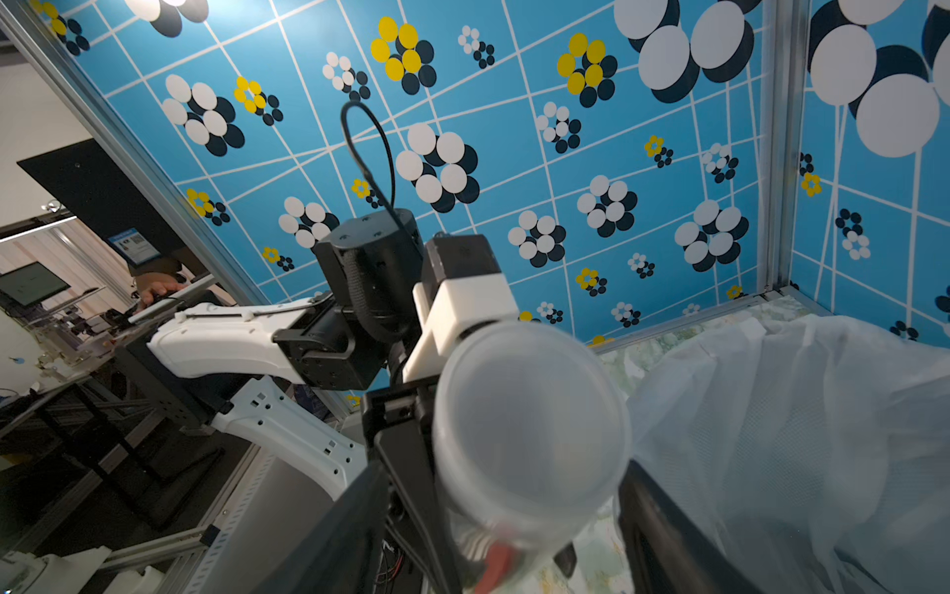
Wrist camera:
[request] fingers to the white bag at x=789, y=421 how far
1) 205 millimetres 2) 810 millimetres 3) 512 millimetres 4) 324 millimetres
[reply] 4) 324 millimetres
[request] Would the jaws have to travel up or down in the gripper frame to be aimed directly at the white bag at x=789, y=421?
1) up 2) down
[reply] 2) down
